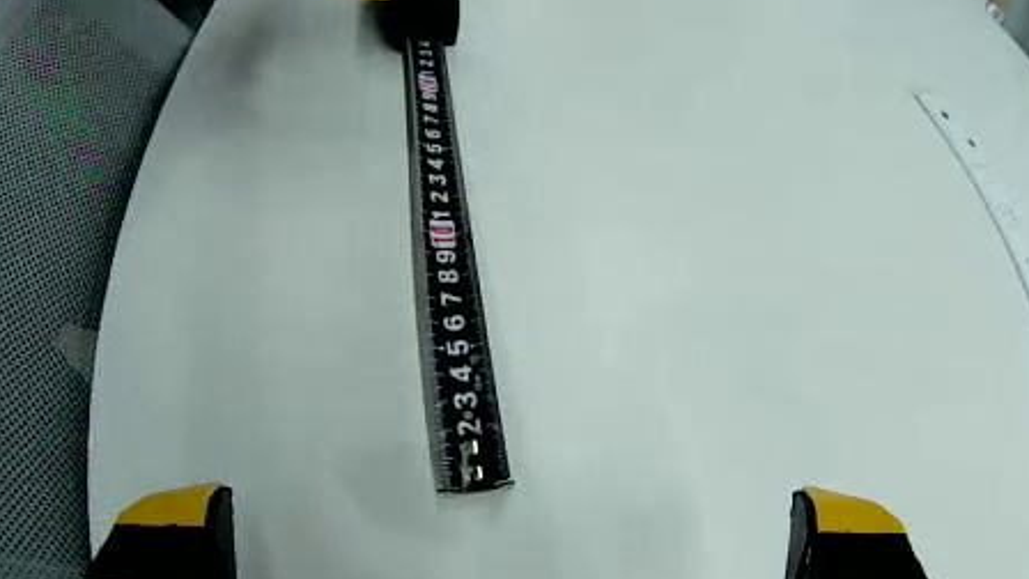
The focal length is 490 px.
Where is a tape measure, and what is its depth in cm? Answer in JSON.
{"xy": [469, 439], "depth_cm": 15.8}
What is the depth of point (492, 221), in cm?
21.0
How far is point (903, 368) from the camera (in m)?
0.172
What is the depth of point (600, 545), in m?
0.147
